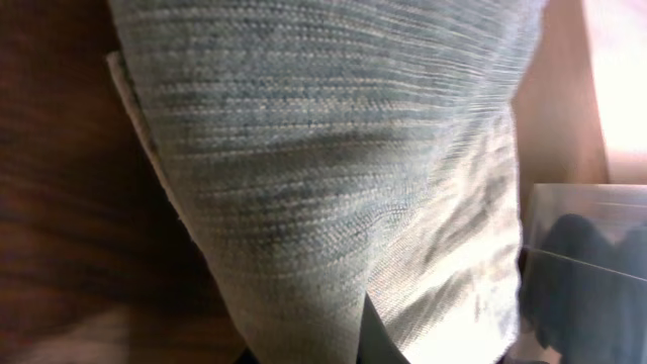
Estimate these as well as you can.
the spot at x=20, y=30 depth estimate	2.5 in
camera range to the spot at x=38, y=181	2.7 in
range to the spot at x=63, y=139	2.8 in
